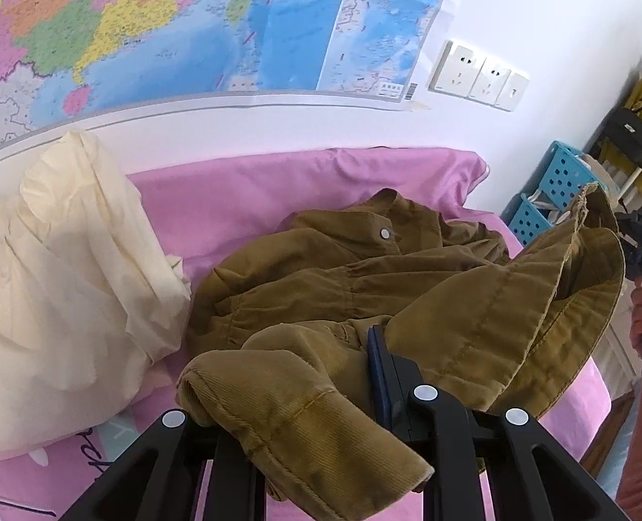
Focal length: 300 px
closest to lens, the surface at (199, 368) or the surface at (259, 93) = The surface at (199, 368).
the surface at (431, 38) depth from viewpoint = 12 inches.
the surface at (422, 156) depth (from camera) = 19 inches.
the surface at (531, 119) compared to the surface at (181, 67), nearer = The surface at (181, 67).
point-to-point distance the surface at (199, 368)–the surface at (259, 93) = 12 inches.
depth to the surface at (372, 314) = 10 inches.
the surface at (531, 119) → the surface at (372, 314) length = 25 inches.
